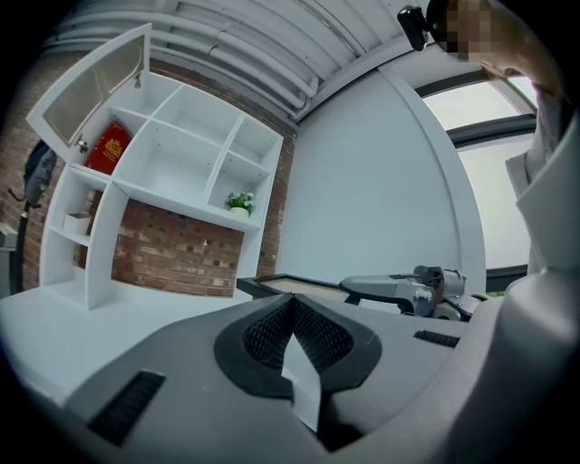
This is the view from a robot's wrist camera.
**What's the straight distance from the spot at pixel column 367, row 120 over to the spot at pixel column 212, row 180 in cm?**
107.7

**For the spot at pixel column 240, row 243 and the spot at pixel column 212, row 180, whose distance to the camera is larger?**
spot at pixel column 240, row 243

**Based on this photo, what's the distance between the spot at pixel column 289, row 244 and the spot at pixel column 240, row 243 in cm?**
36.1

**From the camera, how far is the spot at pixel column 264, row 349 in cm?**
6.8

